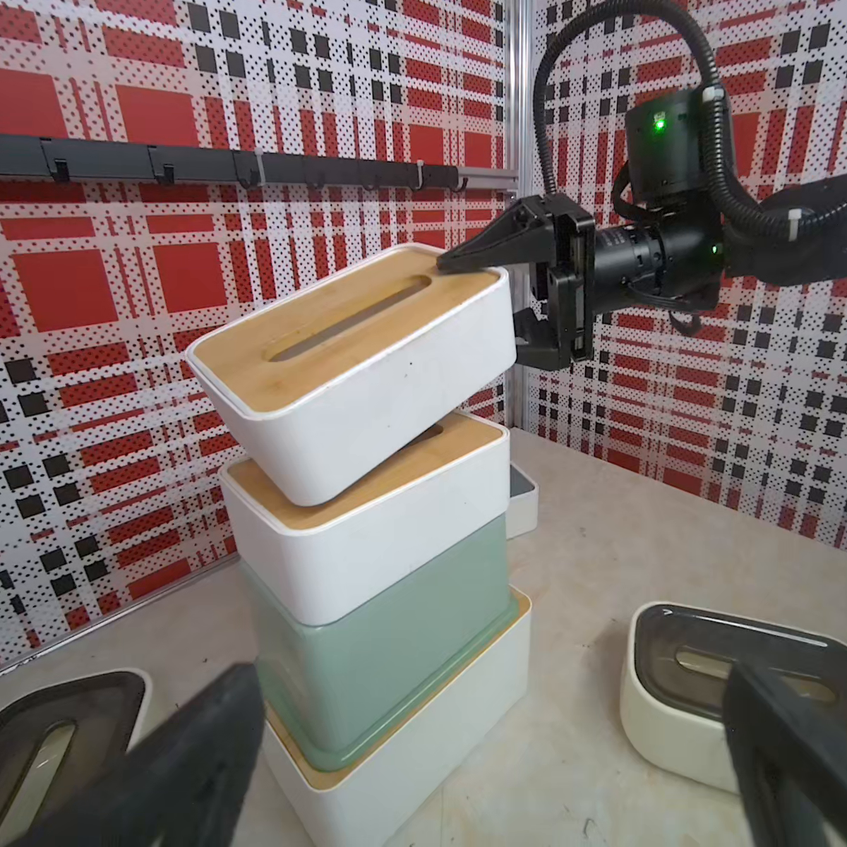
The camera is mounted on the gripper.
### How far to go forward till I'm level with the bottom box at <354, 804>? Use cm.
Approximately 11 cm.

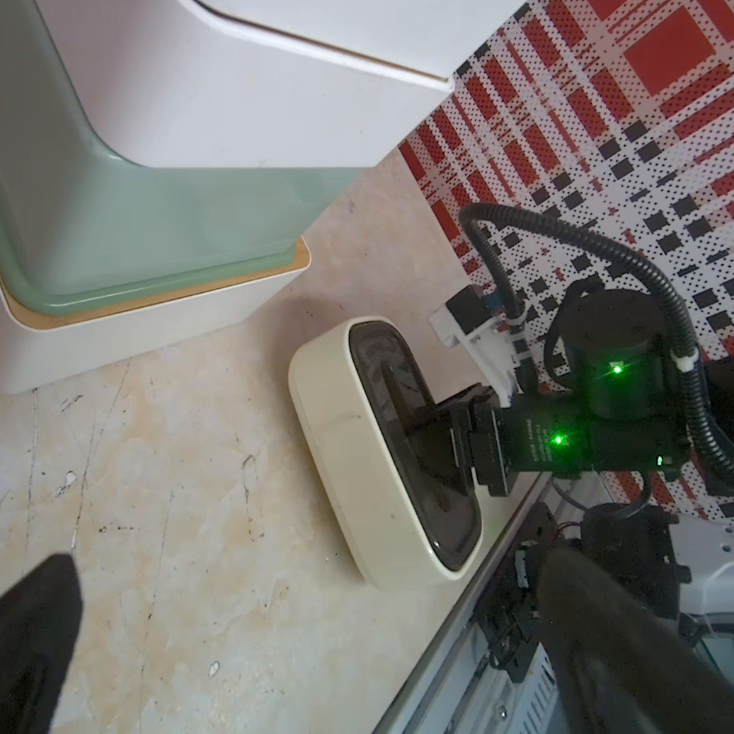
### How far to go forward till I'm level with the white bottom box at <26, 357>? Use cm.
Approximately 15 cm.

